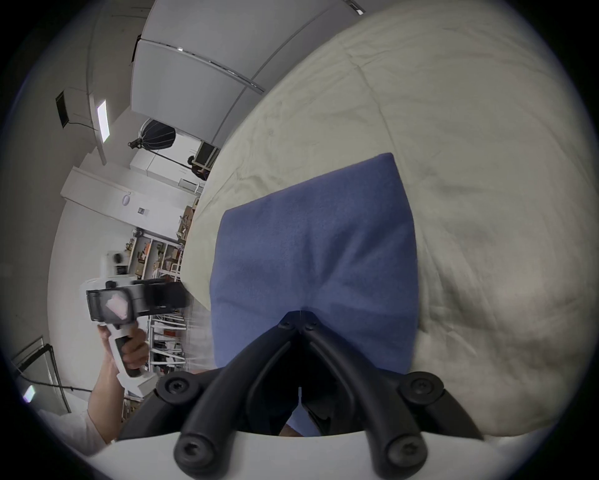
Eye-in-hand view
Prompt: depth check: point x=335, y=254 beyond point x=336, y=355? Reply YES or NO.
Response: YES

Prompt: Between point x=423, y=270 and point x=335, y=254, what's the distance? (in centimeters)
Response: Estimated: 5.4 cm.

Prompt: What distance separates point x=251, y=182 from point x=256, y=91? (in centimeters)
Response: I'd say 142.5 cm.

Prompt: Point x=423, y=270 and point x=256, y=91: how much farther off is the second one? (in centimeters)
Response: Estimated 104.7 cm.

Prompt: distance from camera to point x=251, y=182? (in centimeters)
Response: Depth: 31.5 cm.

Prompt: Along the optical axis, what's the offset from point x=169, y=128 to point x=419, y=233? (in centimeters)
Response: About -220.9 cm.

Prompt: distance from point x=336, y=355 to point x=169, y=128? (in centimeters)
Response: roughly 395.0 cm

